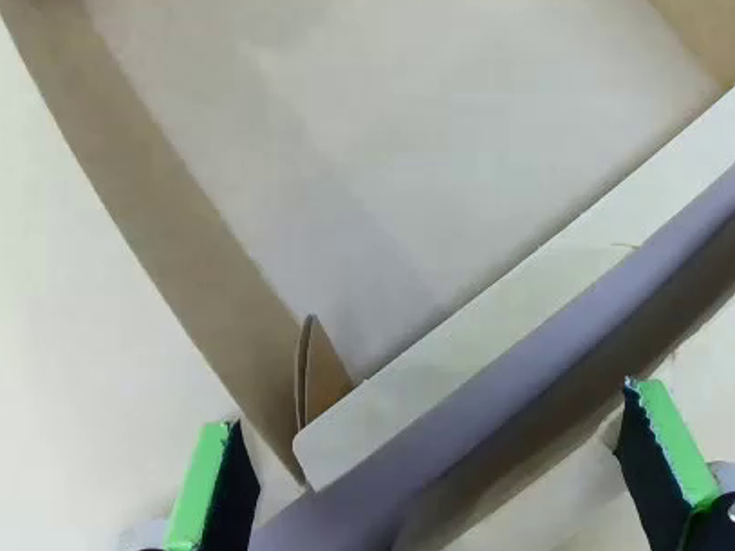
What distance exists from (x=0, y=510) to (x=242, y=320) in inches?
3.70

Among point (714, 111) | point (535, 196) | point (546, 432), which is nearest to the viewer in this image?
point (714, 111)

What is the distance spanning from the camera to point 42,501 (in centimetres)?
15.8

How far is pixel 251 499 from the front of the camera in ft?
0.441

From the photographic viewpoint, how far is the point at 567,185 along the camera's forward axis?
0.228 metres

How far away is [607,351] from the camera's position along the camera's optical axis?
202 millimetres

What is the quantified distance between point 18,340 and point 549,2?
8.53 inches

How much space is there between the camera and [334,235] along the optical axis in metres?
0.242

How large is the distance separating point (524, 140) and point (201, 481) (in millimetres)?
170

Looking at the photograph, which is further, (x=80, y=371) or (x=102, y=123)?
(x=102, y=123)

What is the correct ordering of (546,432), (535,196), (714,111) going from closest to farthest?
1. (714,111)
2. (546,432)
3. (535,196)

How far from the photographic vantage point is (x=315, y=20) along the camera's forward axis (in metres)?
0.245

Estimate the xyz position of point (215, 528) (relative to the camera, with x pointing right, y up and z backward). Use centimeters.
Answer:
(-2.7, -4.5, -10.9)

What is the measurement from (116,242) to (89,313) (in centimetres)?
2.0

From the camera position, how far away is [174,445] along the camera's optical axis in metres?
0.155

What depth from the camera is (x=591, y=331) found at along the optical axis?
0.745ft

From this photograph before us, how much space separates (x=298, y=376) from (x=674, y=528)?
121 millimetres

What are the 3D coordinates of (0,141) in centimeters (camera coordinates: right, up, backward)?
(-10.7, 3.8, -16.8)

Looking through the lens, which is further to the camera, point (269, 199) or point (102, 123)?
point (269, 199)

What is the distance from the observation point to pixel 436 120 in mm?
237

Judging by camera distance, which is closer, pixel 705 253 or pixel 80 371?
pixel 80 371

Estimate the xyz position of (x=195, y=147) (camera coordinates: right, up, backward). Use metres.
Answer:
(-0.069, 0.051, -0.252)

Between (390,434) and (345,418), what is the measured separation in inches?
0.44
